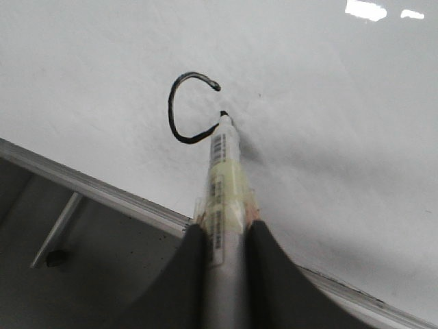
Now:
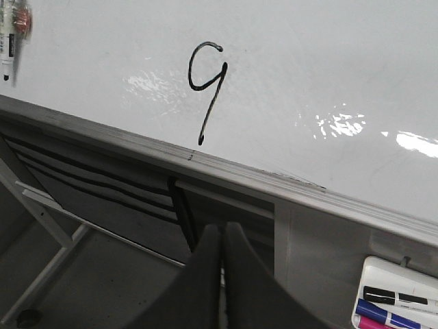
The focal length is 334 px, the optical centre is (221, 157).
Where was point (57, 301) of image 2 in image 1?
[81, 240]
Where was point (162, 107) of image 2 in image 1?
[137, 156]
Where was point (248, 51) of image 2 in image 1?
[263, 97]
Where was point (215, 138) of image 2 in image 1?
hidden
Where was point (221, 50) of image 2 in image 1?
[217, 89]
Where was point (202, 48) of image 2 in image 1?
[186, 81]
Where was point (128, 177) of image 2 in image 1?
hidden
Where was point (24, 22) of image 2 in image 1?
out of view
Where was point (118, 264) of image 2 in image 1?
hidden
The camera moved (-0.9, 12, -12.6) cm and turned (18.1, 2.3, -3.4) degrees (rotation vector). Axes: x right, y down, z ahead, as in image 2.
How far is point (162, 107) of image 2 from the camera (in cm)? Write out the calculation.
Match in image 1: (137, 156)
Lens distortion: small
Without the rotation = (137, 156) rotated by (-18.1, -2.3, 3.4) degrees = (115, 260)
Disparity in y = 260 - 107 = 153 px
Pixels from centre = 260 - 157 = 103 px
Depth = (focal length * move down - pixels from centre * move ahead) / disparity = (334 * 12 - 103 * (-12.6)) / 153 = (4008 - (-1297.8)) / 153 = 5305.8 / 153 = 34.7 cm
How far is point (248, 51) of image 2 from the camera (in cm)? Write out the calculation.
Match in image 1: (263, 97)
Lens distortion: small
Without the rotation = (263, 97) rotated by (-18.1, -2.3, 3.4) degrees = (249, 206)
Disparity in y = 206 - 51 = 155 px
Pixels from centre = 206 - 157 = 49 px
Depth = (focal length * move down - pixels from centre * move ahead) / disparity = (334 * 12 - 49 * (-12.6)) / 155 = (4008 - (-617.4)) / 155 = 4625.4 / 155 = 29.8 cm
